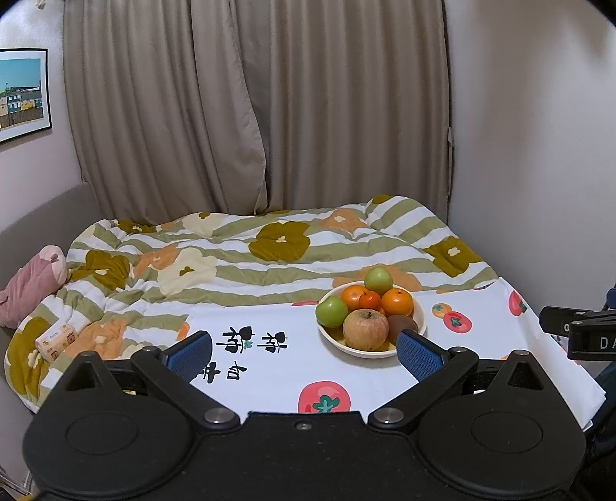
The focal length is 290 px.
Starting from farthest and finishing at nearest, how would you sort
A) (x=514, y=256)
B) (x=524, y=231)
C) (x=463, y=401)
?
(x=514, y=256) > (x=524, y=231) > (x=463, y=401)

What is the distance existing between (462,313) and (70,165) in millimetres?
1984

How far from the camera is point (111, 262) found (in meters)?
1.056

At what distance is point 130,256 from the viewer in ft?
3.734

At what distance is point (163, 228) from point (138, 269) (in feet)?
1.607

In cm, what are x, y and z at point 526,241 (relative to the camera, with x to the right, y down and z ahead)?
(88.1, -10.4, 88.8)

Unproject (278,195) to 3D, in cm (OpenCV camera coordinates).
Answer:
(-13.3, -37.3, 145.5)

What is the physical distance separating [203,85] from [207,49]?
0.623 feet

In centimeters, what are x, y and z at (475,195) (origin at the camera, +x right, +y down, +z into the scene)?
(85.8, -36.3, 122.2)

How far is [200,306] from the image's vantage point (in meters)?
0.899

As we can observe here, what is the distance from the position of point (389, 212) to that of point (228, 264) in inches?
29.65

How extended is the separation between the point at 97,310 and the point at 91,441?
108.8 cm

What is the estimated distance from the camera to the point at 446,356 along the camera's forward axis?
0.097 meters

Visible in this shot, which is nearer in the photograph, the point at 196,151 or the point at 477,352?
the point at 477,352

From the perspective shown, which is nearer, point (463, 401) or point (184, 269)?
point (463, 401)

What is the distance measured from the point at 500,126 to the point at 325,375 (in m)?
1.207

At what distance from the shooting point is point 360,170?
148.3 centimetres

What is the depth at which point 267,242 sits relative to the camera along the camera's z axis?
1.184m

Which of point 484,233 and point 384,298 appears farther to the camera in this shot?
point 484,233

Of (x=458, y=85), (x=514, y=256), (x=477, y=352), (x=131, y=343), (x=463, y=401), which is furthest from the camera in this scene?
(x=458, y=85)

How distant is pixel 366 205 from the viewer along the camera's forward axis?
4.801 ft

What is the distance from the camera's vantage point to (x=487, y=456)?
40 mm

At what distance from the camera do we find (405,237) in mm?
1191
